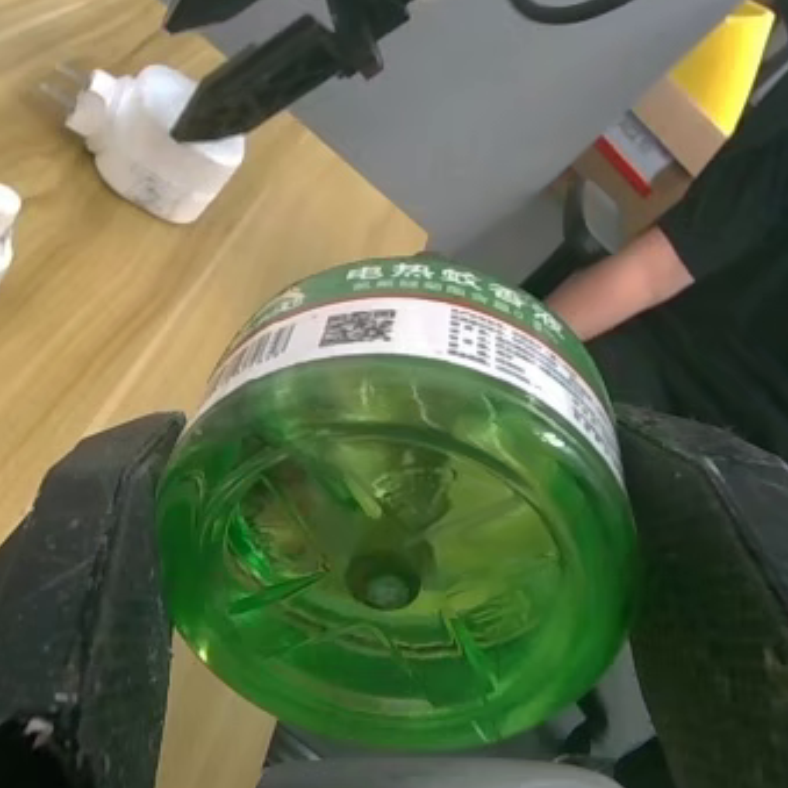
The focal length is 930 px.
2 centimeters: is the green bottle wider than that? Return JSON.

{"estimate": true}

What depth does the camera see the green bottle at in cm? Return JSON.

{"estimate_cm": 8.1}

